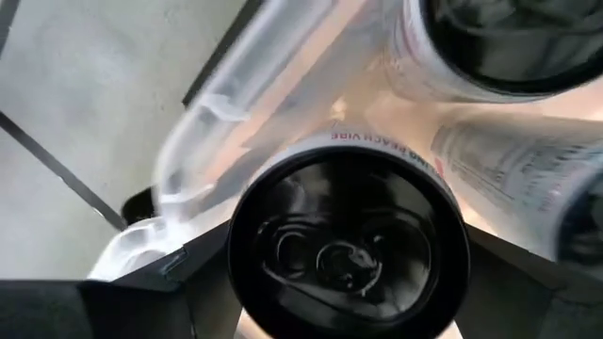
1. How far does the black-topped soda can @ x=348, y=247 sit from point x=146, y=129? Tell me briefly.
The 3D distance between point x=146, y=129 and the black-topped soda can @ x=348, y=247 comes to 1206 mm.
